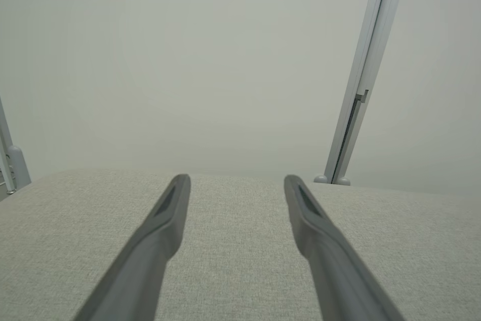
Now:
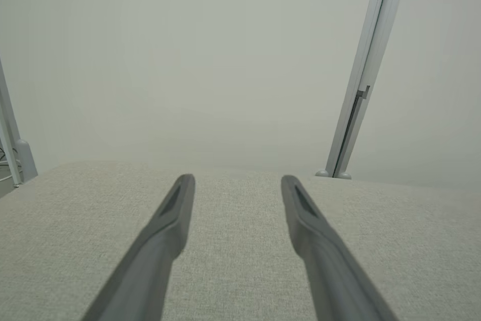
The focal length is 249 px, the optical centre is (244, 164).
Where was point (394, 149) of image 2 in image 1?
[393, 153]
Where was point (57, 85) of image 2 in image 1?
[50, 91]
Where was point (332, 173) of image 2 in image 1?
[331, 179]
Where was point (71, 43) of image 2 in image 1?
[63, 47]
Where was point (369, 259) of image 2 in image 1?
[373, 274]
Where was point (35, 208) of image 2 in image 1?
[22, 221]
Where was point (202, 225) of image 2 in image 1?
[197, 238]
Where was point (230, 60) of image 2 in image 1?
[226, 64]
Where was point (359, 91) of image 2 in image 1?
[357, 95]
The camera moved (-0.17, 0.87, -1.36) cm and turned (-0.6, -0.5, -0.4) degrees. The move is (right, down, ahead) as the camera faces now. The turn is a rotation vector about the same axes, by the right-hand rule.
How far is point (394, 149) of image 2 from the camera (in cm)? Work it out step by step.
In image 1: (393, 153)
Lens distortion: small
Without the rotation = (393, 153) rotated by (0.6, 0.5, 0.4) degrees = (396, 151)
Parallax in x = 396 - 394 = 2 px, too small to triangulate
Depth by eye ≈ 73.9 cm
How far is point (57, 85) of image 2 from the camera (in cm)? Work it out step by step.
In image 1: (50, 91)
Lens distortion: too large to triangulate
Depth by eye ≈ 70.6 cm
